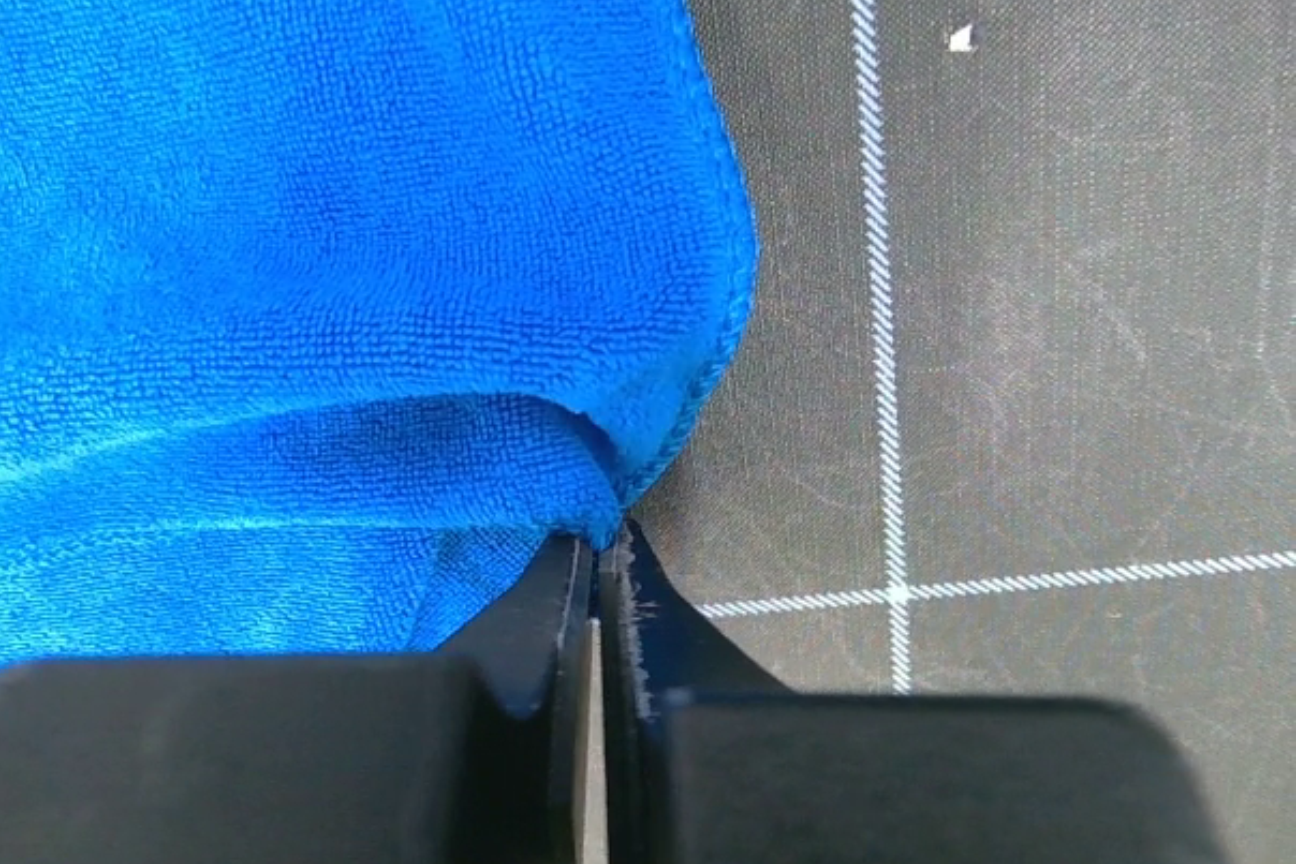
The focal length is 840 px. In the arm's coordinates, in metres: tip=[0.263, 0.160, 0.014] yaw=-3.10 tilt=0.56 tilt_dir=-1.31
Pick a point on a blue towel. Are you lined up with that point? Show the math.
Blue towel: at (340, 241)
Going straight down, the gripper lands at: (598, 543)
Gap right in the picture ~ -0.035 m
Gap up in the picture ~ 0.053 m
Picture right, in the arm's axes = (cos(yaw), sin(yaw)) = (cos(-3.10), sin(-3.10)) = (-0.999, -0.042)
Picture up, in the arm's axes = (-sin(yaw), cos(yaw)) = (0.042, -0.999)
Move = gap right * picture right + gap up * picture up = -0.035 * (-0.999, -0.042) + 0.053 * (0.042, -0.999) = (0.037, -0.051) m
Goal = tip + move = (0.263, 0.160) + (0.037, -0.051) = (0.300, 0.109) m
Length of the move = sqrt(0.037**2 + (-0.051)**2) = 0.063 m
Lined up (within 0.02 m)? 0.063 >= 0.02, so no
